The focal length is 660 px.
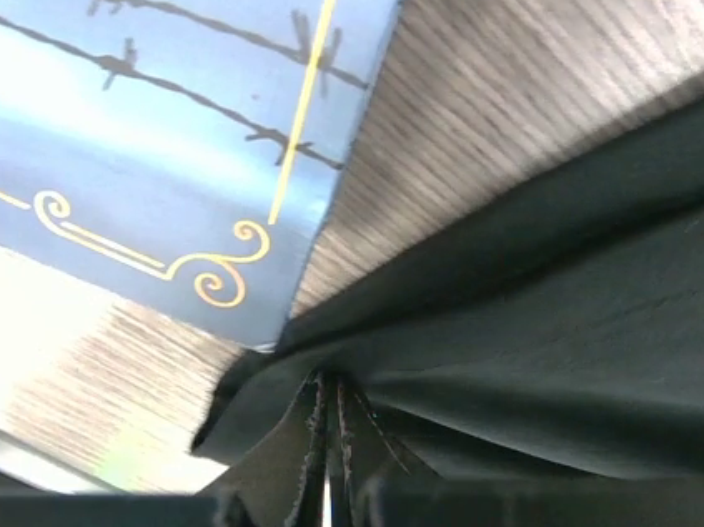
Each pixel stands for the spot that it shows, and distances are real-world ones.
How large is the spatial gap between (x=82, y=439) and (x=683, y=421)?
0.184 metres

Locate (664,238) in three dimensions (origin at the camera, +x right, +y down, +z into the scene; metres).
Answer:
(0.047, -0.004, 0.099)

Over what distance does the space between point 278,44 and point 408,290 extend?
62 millimetres

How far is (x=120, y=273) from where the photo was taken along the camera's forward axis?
96mm

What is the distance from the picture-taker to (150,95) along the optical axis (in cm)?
7.5

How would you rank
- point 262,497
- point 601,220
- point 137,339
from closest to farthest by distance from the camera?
point 262,497 < point 601,220 < point 137,339

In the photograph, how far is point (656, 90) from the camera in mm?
83

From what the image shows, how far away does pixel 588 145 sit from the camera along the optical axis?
0.298 feet

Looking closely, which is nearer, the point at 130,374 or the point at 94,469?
the point at 130,374

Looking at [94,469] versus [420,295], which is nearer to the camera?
[420,295]

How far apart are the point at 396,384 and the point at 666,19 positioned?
8.8 centimetres

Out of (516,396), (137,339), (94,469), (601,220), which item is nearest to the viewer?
(601,220)

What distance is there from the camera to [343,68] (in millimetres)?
67

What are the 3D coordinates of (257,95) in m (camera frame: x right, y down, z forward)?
(-0.010, -0.018, 0.071)

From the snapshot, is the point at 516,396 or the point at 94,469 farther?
the point at 94,469

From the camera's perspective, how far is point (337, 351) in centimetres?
13.4

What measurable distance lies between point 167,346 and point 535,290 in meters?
0.092

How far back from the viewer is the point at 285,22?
0.212ft

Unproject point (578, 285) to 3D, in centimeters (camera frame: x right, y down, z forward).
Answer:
(3.7, 0.4, 10.8)

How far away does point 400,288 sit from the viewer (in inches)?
4.71

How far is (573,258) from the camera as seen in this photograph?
0.106m

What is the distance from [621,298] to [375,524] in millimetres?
83

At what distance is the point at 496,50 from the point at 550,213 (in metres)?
0.028
